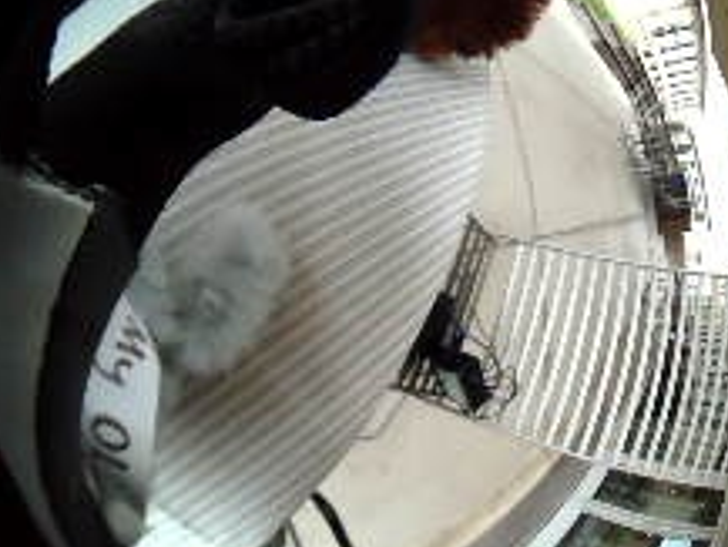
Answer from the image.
1. Where along the depth axis is pixel (528, 102), counting from the camera, in m?
1.38
2. Pixel (582, 199) from pixel (612, 206), distance, in m?
0.90
3. Compute the norm of the vector from pixel (565, 132) to pixel (568, 162). Answer in m.
0.31
